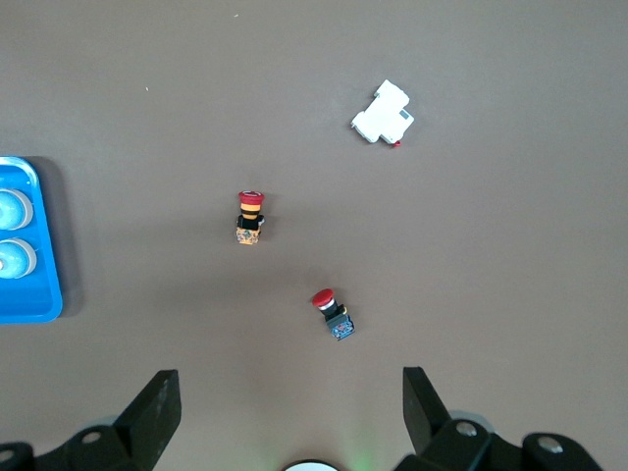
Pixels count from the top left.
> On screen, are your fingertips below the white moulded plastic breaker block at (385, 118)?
yep
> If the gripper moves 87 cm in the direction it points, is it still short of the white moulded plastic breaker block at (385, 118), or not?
nope
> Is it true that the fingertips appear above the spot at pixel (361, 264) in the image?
nope
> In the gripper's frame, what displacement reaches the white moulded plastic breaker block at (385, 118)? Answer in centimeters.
11.0 right, then 18.1 up, then 38.6 forward
